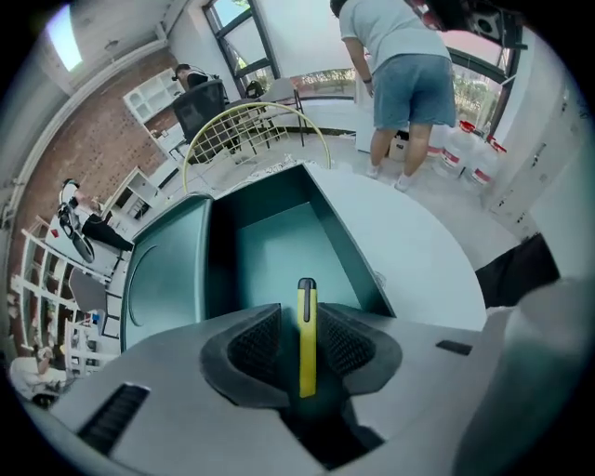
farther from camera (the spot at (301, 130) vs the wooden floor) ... Not found
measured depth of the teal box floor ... 14 cm
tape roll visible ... No
